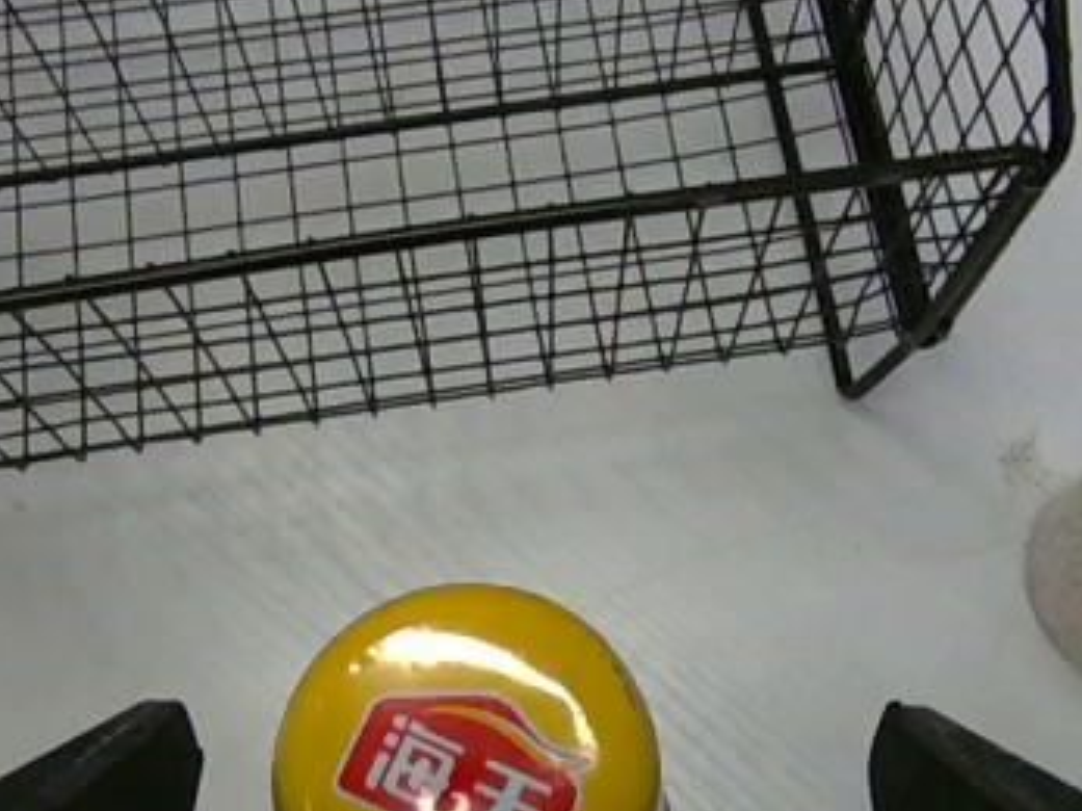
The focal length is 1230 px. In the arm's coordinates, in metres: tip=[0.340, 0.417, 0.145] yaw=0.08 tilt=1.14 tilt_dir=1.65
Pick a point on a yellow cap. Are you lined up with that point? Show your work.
Yellow cap: pixel (466, 778)
Where the gripper would land if it went straight down: (525, 728)
Error right in the image ≈ -0.004 m
Error up in the image ≈ -0.011 m
Image right, in the arm's axes = (cos(yaw), sin(yaw)) = (cos(0.08), sin(0.08)) = (0.997, 0.080)
Image up, in the arm's axes = (-sin(yaw), cos(yaw)) = (-0.080, 0.997)
Move = error right × image right + error up × image up = -0.004 × (0.997, 0.080) + (-0.011) × (-0.080, 0.997) = (-0.003, -0.011) m
Target = tip + move = (0.340, 0.417) + (-0.003, -0.011) = (0.337, 0.406) m
Length of the move = √((-0.003)² + (-0.011)²) = 0.011 m
Lined up (within 0.02 m)? 0.011 < 0.02, so yes
